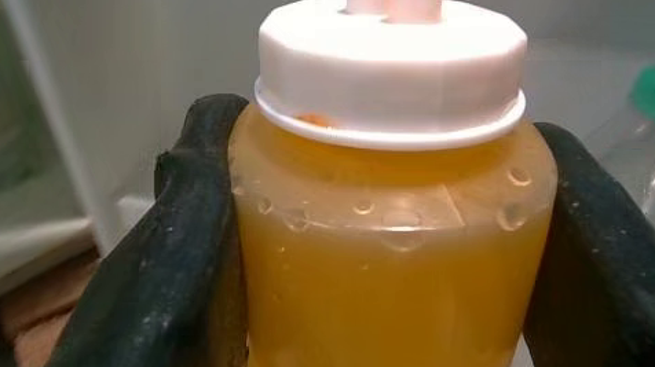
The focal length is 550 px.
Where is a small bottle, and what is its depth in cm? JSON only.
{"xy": [396, 182], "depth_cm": 6.3}
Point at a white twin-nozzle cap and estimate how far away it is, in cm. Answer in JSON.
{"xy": [387, 65], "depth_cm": 5.9}
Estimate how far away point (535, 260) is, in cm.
7.1
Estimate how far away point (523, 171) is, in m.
0.069
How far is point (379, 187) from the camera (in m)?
0.063
